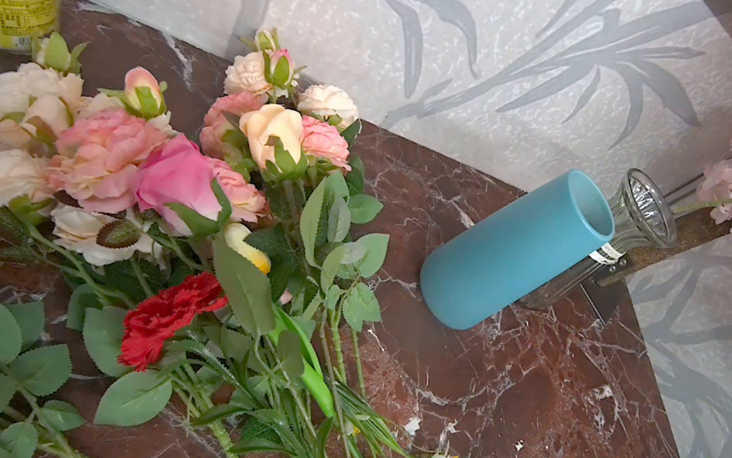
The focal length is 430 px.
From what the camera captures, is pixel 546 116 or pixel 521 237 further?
pixel 546 116

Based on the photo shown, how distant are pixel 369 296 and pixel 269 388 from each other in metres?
0.13

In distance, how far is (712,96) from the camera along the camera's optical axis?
605 millimetres

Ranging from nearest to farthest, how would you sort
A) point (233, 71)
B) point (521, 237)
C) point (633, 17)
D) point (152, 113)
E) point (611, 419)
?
point (152, 113) → point (521, 237) → point (233, 71) → point (633, 17) → point (611, 419)

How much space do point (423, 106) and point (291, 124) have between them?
0.946ft

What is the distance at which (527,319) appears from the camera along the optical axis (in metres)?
0.59

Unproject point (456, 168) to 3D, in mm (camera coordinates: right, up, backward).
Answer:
(144, 88, -661)

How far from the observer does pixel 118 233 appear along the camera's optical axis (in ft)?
1.04

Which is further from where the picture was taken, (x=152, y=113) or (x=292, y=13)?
(x=292, y=13)

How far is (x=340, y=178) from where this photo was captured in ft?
1.42

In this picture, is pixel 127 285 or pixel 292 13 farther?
pixel 292 13

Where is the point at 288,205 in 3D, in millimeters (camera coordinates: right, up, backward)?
(-62, 17, -385)

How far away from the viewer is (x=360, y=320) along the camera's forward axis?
409 millimetres

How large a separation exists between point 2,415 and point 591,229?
430 mm

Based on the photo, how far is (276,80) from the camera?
45.0cm

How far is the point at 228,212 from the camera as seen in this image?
0.31 meters

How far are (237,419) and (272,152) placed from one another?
199 mm

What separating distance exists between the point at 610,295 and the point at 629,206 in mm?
366

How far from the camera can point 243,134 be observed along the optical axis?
0.41 metres

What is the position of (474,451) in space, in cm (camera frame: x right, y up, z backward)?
(12.2, -23.2, -44.8)

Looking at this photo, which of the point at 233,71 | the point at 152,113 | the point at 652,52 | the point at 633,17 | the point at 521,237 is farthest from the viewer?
the point at 652,52

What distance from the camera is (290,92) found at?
1.583ft

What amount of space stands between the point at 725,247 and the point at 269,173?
33.24 inches
